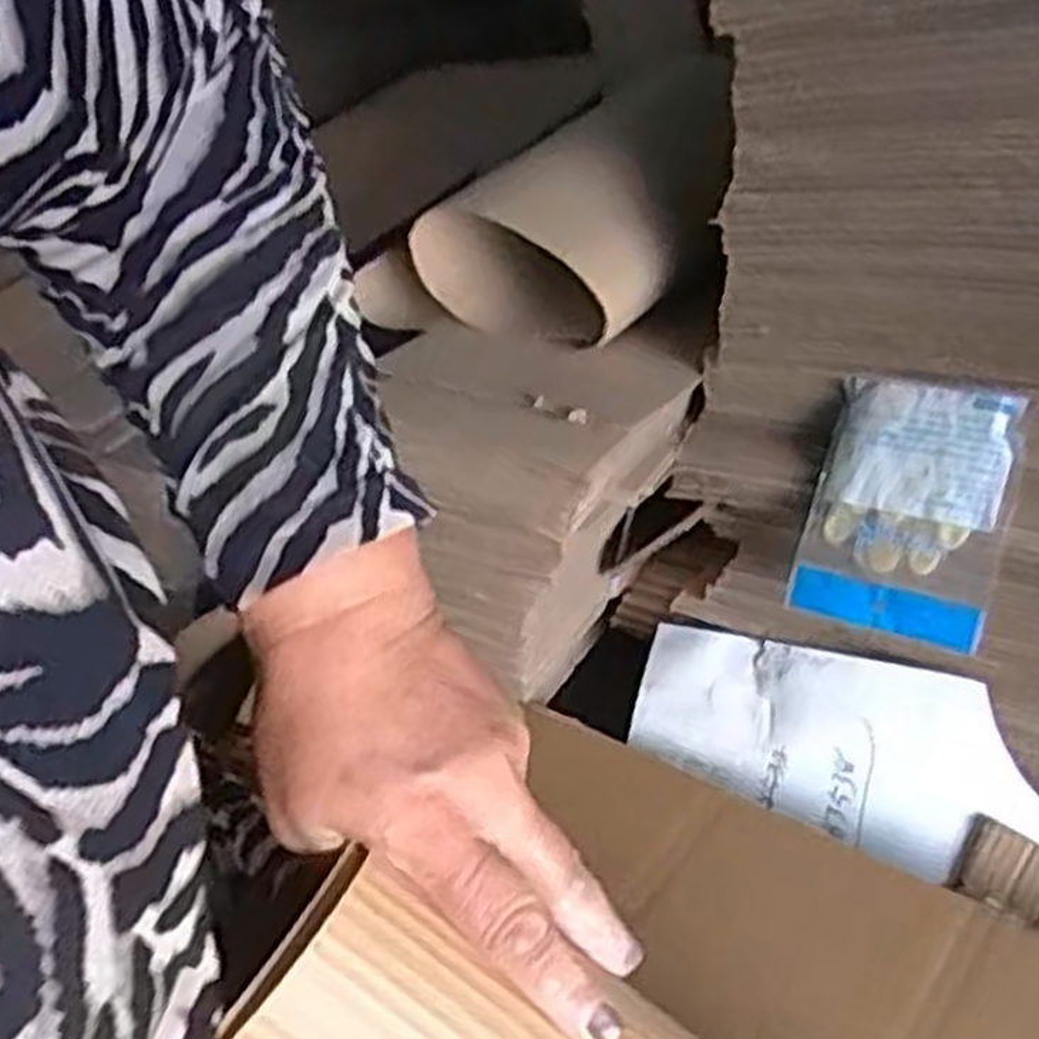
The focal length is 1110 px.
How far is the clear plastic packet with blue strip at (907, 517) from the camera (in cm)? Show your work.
Edge pixels: (933, 383), (880, 635)
Real size ≈ 17.8 cm
Size in pixels = sqrt((933 - 880)^2 + (635 - 383)^2) = 258 px
Distance from the camera = focal length * real size / size in pixels = 1110 * 17.8 / 258 = 76.6 cm
